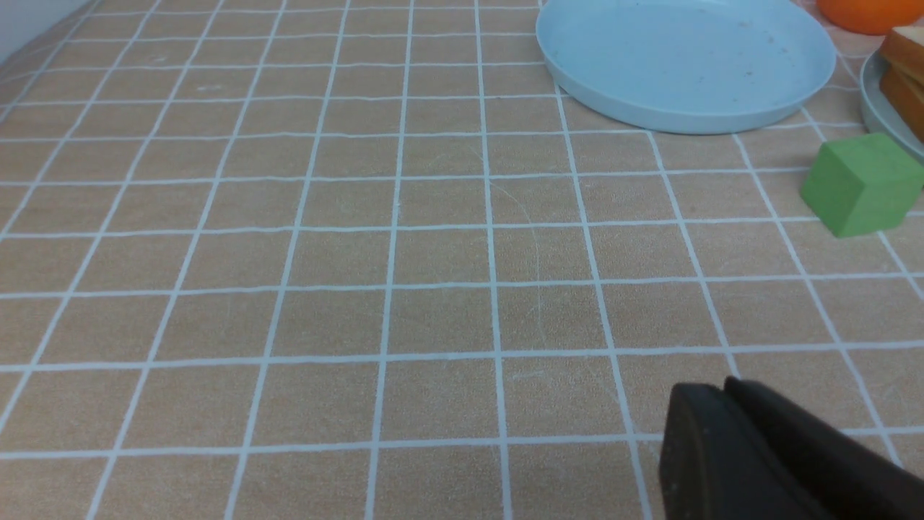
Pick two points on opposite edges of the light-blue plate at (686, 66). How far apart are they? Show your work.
Real size ~ 17.3 cm
Edges: (547, 67), (834, 67)
Apparent size = 834 - 547 = 287 px
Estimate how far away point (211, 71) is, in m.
0.443
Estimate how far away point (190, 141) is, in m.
0.381
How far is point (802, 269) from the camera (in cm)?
30.7
